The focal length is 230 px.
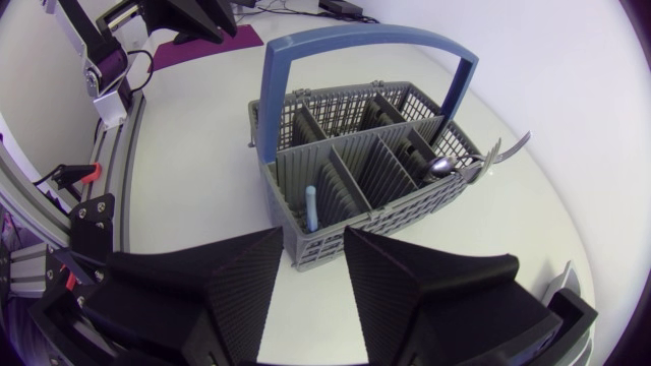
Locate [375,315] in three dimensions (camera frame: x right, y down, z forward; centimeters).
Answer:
(2.0, 4.8, 6.4)

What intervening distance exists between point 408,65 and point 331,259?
613 mm

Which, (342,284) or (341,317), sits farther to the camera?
(342,284)

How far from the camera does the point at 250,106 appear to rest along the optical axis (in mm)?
220

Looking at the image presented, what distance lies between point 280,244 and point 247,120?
12.40 inches

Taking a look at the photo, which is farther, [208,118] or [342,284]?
[208,118]

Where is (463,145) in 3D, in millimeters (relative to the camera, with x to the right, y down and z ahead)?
(171, -30, 230)

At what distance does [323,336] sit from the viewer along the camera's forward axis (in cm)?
19.5

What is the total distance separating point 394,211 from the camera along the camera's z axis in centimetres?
16.6

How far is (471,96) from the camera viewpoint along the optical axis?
565 millimetres

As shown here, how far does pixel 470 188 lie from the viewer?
33.8cm

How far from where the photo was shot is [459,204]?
31.4 centimetres

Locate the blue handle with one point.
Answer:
(310, 208)

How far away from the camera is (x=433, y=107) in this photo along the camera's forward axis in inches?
10.25

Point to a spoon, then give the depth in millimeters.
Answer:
(442, 166), 189 millimeters

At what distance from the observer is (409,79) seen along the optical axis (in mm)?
544

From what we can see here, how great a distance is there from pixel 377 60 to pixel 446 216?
484 millimetres

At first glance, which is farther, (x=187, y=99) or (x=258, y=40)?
(x=258, y=40)

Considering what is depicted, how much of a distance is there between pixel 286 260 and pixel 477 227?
11.41 inches
